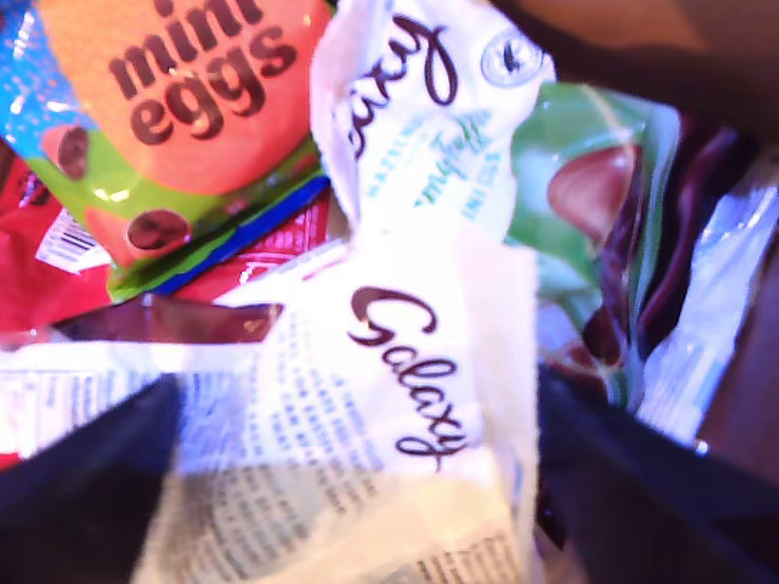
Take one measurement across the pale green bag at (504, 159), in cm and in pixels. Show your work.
True span ≈ 9.4 cm
Endpoints: (321, 41), (688, 278)
Span in pixels = sqrt((688 - 321)^2 + (278 - 41)^2) = 437 px
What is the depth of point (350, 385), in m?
0.10
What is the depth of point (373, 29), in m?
0.14
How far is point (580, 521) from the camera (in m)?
0.11
